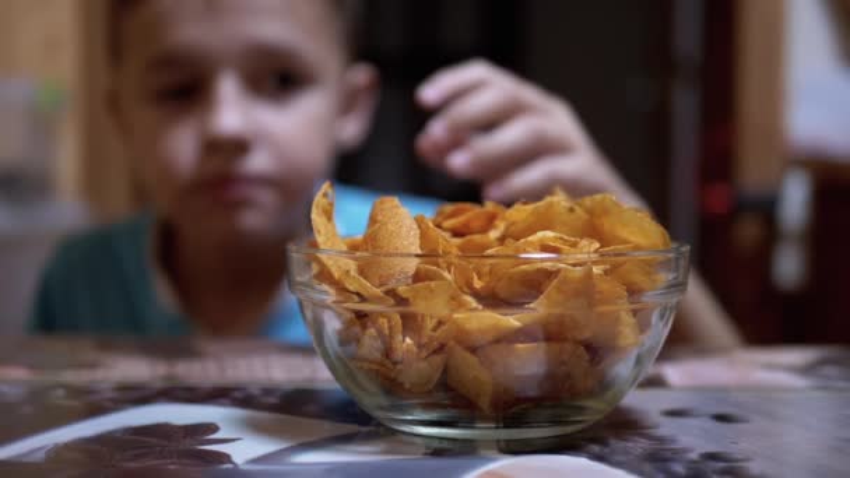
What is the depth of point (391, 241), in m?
0.42
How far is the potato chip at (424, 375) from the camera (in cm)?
38.4
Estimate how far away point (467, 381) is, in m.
0.38
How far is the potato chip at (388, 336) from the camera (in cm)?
38.9
